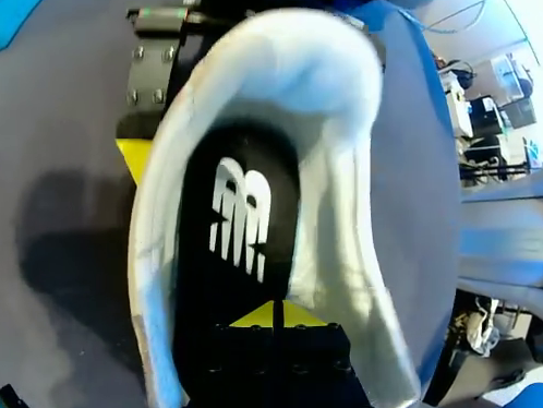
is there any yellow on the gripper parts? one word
Yes
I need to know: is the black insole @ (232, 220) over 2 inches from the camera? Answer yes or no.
yes
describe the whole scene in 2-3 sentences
A white shoe with a dark insole is seen from above over a grey surface, with black and yellow gripper parts at the bottom and upper left. A shadow falls on the surface to the left. On the right, beyond the edge of the surface, there's a cluttered room with assorted equipment.
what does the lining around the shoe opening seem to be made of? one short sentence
It looks like soft, padded white fabric.
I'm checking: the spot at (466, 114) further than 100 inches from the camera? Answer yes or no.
no
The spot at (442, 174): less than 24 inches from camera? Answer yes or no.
yes
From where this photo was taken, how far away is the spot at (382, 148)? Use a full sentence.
In this image, the depth of the spot at (382, 148) is roughly 8.1 inches.
